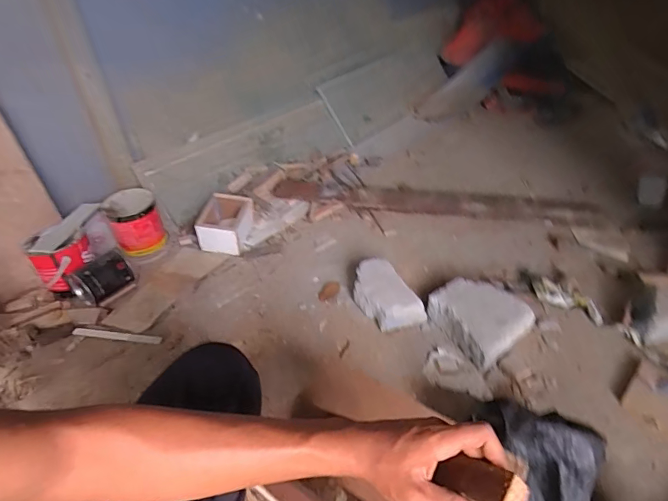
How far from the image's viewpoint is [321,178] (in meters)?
1.723

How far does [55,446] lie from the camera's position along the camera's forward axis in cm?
30.9

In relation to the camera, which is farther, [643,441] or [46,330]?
[46,330]

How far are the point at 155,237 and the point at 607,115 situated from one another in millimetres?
2041

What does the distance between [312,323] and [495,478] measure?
0.737m

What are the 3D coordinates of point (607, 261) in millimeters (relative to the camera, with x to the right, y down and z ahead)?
(745, 29, 1166)

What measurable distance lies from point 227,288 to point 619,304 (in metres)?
0.988

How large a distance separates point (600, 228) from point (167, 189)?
1.374 metres

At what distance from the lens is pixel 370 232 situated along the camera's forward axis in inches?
53.12

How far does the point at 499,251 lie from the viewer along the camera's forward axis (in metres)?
1.259

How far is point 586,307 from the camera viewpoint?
3.359ft

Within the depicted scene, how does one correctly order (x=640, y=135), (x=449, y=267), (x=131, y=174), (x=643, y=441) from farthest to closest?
(x=640, y=135) → (x=131, y=174) → (x=449, y=267) → (x=643, y=441)

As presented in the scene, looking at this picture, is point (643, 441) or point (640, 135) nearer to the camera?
point (643, 441)

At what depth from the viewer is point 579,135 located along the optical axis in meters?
1.828

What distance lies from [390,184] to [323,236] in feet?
1.558

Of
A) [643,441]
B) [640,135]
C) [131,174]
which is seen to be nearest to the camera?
[643,441]

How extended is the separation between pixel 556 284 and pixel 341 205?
0.695 metres

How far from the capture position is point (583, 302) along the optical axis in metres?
1.026

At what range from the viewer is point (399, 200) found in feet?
4.764

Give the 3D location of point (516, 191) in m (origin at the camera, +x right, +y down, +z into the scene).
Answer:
(0.641, -0.207, 1.500)

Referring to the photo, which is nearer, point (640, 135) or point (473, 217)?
point (473, 217)

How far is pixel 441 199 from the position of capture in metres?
1.445

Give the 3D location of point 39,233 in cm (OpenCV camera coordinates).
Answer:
(-82.7, -4.7, 120.1)
